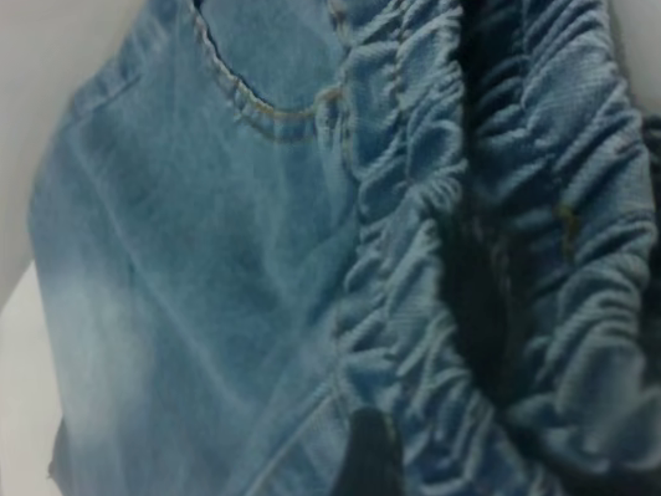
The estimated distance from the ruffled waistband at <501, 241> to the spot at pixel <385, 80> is 4.8 cm.
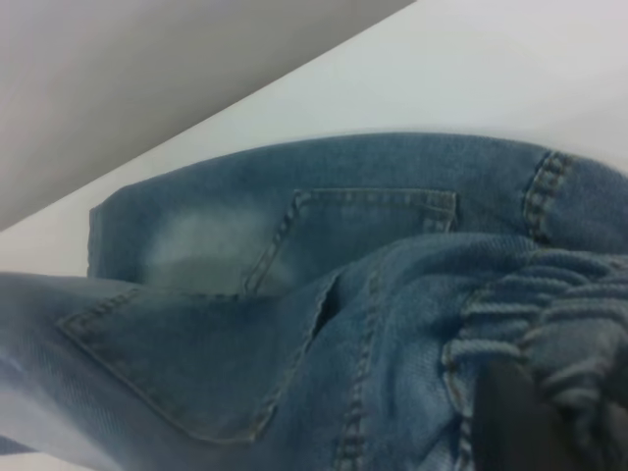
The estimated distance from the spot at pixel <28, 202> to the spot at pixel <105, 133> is 26.6 cm.
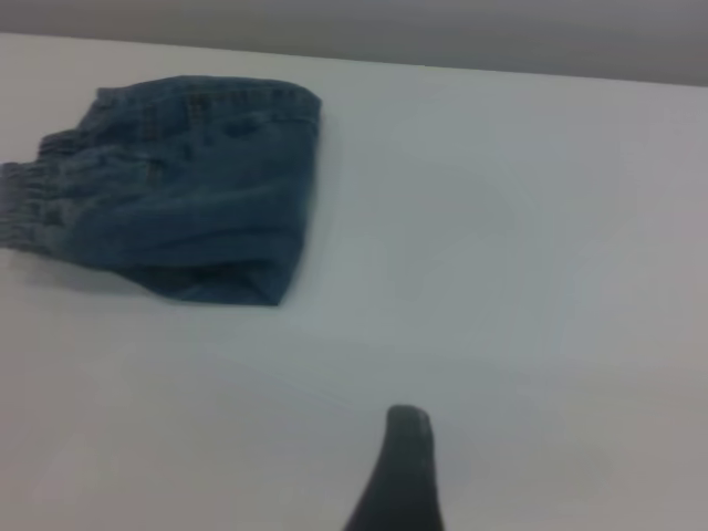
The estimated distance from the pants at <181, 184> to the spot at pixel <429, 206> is 22.6 cm.
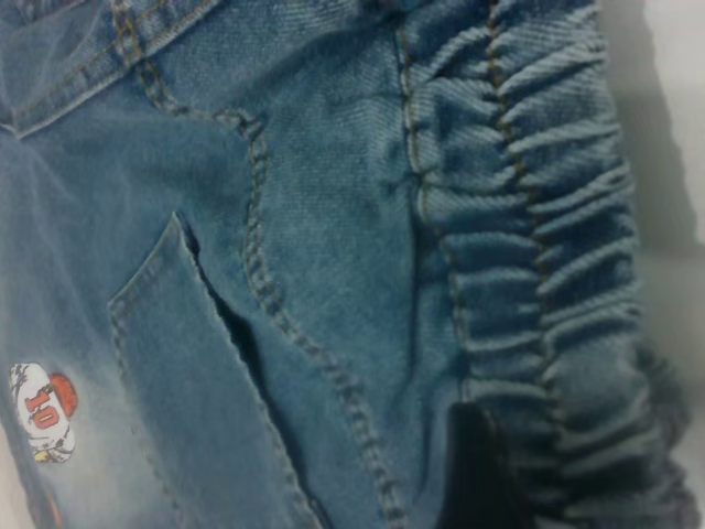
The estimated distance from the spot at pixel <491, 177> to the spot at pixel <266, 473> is 14.3 cm.
